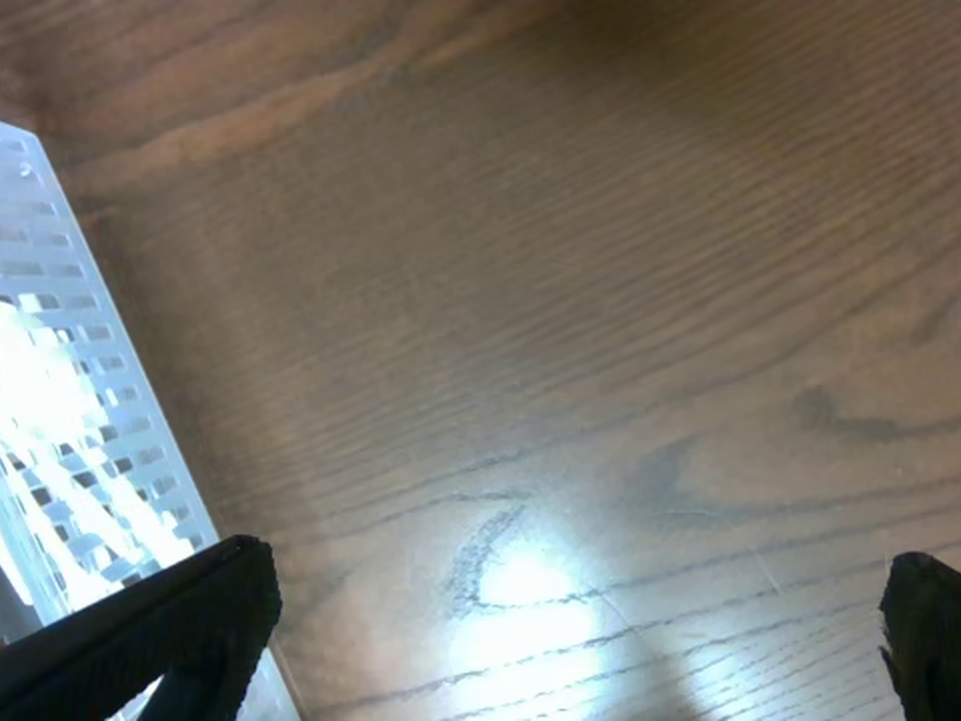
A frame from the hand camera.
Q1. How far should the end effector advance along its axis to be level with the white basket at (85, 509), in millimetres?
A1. 156 millimetres

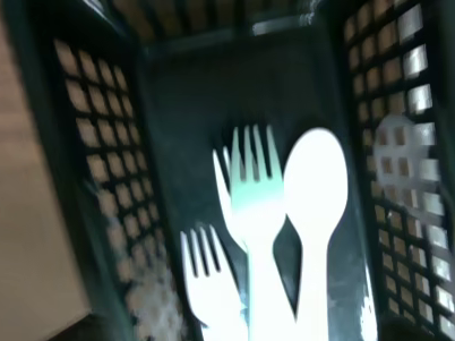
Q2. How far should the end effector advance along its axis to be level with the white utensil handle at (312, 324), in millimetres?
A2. 78 millimetres

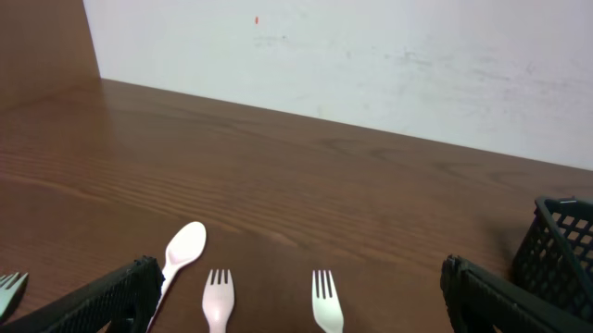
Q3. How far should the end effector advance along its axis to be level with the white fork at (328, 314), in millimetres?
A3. 104 millimetres

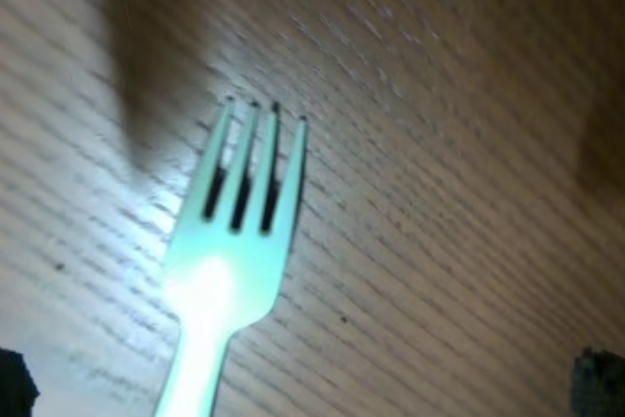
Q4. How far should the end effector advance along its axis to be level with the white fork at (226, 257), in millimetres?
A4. 33 millimetres

